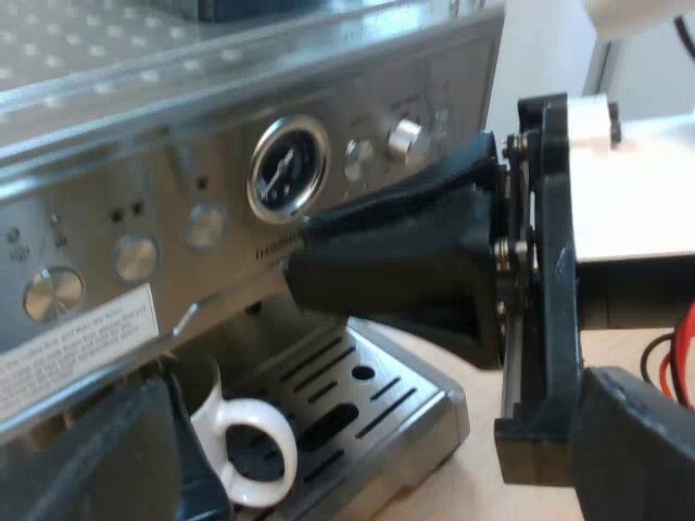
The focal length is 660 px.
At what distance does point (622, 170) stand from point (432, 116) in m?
0.170

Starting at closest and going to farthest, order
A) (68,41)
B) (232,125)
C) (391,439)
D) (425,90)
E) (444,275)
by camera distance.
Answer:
1. (444,275)
2. (232,125)
3. (68,41)
4. (425,90)
5. (391,439)

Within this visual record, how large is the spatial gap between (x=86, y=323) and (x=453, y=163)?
0.136 metres

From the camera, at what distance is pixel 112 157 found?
208 millimetres

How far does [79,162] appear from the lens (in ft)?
0.657

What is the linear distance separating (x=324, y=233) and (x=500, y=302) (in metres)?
0.065

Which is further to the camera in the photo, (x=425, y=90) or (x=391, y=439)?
(x=391, y=439)

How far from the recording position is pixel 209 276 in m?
0.263

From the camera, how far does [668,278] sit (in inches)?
6.74

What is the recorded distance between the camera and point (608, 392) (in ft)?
0.341

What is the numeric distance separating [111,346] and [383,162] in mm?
152

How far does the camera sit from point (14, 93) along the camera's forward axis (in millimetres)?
204

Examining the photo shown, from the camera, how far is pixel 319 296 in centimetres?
21.9

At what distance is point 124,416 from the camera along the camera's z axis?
0.099 metres

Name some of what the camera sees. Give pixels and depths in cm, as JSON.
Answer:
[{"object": "drip tray", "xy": [375, 407], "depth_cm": 47.2}, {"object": "white mug", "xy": [255, 439], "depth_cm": 44.6}, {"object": "pressure gauge", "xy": [289, 168], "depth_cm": 27.4}]

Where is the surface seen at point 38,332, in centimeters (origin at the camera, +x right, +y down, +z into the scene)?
(-10.3, 1.8, 21.5)

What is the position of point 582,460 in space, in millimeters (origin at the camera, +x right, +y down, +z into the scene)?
(39, 32, 116)

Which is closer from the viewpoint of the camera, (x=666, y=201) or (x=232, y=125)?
(x=666, y=201)
